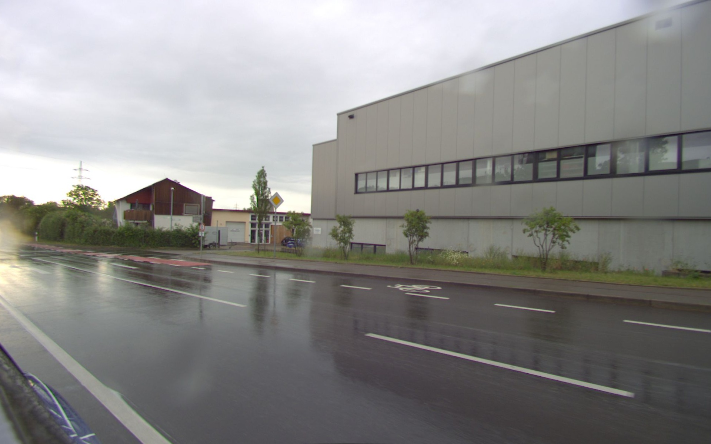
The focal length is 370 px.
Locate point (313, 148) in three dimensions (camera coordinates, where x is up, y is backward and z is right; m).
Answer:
(7.19, -37.72, -3.69)

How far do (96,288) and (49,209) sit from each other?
57.0m

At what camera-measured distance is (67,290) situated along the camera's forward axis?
8641mm

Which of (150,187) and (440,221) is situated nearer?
(440,221)

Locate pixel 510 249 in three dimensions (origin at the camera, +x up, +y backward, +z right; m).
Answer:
(-1.31, -17.46, 7.60)

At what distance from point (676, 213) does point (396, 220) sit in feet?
42.7

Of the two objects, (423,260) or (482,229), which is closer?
(423,260)

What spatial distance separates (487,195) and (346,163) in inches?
439

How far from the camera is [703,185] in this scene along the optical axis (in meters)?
12.5

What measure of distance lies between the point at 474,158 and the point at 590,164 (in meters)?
5.18

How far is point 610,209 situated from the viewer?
14433 mm

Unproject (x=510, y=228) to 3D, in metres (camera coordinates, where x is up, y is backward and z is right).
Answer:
(-0.34, -17.47, 7.59)

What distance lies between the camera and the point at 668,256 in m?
13.2

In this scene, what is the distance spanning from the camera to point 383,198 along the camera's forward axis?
23401 millimetres

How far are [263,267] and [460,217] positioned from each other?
415 inches

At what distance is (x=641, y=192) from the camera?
1371cm

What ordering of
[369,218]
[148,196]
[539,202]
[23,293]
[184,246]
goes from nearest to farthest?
1. [23,293]
2. [539,202]
3. [369,218]
4. [184,246]
5. [148,196]

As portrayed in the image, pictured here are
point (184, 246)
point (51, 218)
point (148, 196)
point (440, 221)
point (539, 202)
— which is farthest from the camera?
point (148, 196)

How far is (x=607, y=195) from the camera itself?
14.5m

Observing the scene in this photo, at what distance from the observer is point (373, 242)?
24251 millimetres

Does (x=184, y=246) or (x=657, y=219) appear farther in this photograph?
(x=184, y=246)

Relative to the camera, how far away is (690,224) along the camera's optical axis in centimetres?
1282

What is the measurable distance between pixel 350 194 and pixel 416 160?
589 cm
